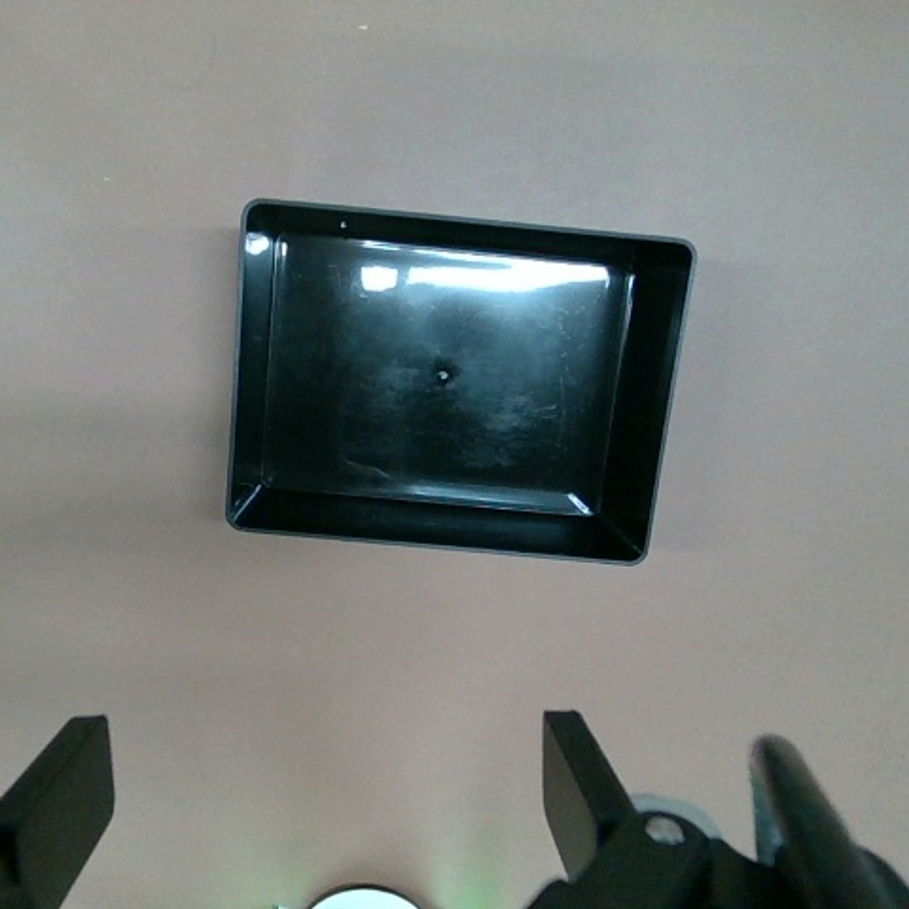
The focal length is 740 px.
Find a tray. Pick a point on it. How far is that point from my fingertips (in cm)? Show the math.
Where the fingertips would meet: at (327, 724), depth ≈ 16.4 cm
Tray: at (453, 383), depth ≈ 63.0 cm
Forward = object depth - fingertip depth = 63.0 - 16.4 = 46.6 cm
Right of the fingertips ≈ 7.7 cm
Down from the fingertips ≈ -12.3 cm
Straight-line distance = √(forward² + right² + down²) = √(46.6² + 7.7² + (-12.3)²) = 48.8 cm
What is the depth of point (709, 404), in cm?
63.1
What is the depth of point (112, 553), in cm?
66.3
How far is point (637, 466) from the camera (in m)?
0.589
